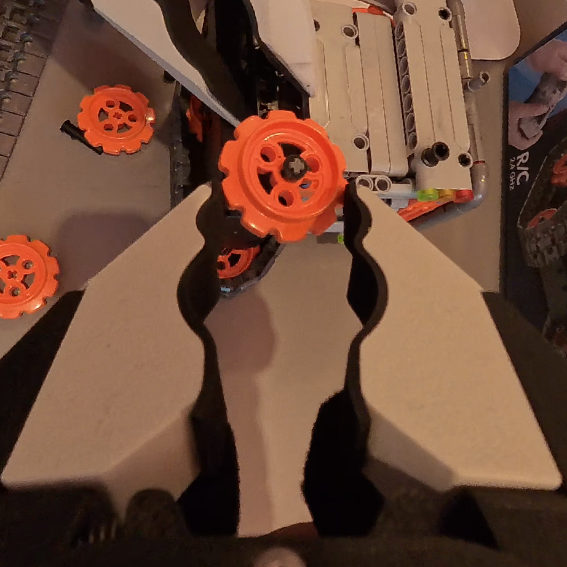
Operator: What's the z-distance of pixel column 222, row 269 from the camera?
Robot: 0.231 meters, roughly.
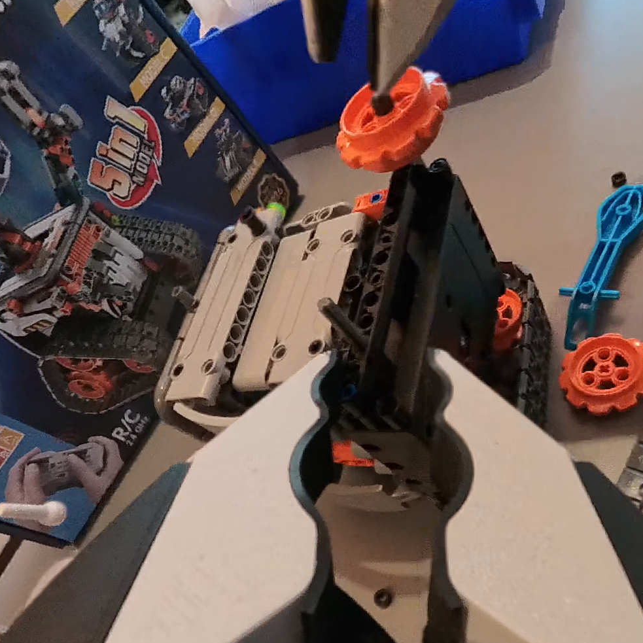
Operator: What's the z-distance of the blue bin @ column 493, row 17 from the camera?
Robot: 0.382 meters, roughly.
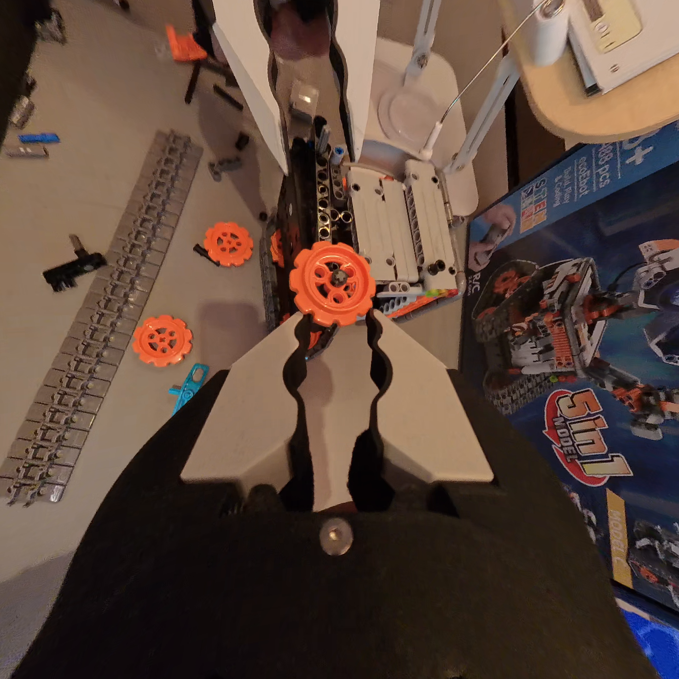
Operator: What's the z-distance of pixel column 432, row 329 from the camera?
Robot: 0.309 meters, roughly.
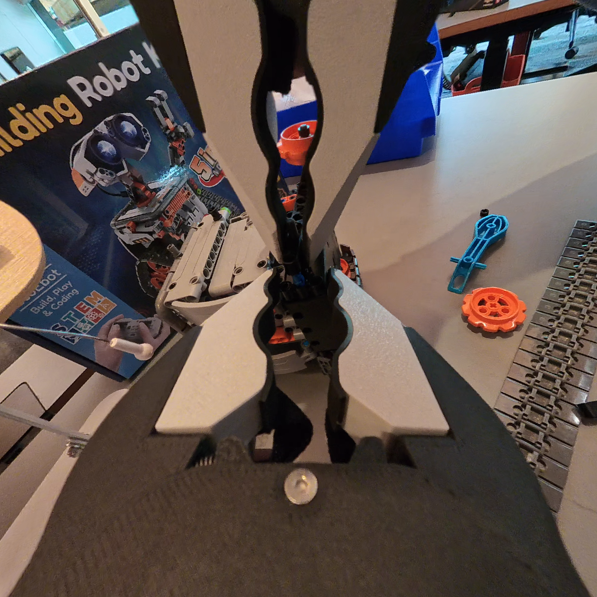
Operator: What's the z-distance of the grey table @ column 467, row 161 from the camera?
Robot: 0.334 meters, roughly.
